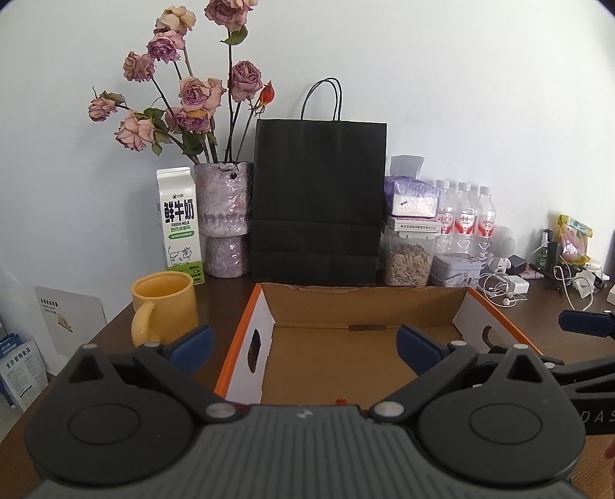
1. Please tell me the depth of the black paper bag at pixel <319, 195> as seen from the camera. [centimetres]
Roughly 53.5 centimeters from the viewpoint.
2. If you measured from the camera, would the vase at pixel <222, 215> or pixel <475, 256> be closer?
The vase at pixel <222, 215> is closest.
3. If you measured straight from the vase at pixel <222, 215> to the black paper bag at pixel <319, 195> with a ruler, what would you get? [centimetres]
Close to 18.9 centimeters.
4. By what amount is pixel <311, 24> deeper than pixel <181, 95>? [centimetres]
Around 11.8 centimeters deeper.
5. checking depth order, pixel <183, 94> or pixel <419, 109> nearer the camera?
Pixel <183, 94>, it seems.
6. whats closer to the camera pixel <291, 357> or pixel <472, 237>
Pretty sure it's pixel <291, 357>.
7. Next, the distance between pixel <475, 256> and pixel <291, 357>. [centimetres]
Roughly 53.1 centimeters in a straight line.
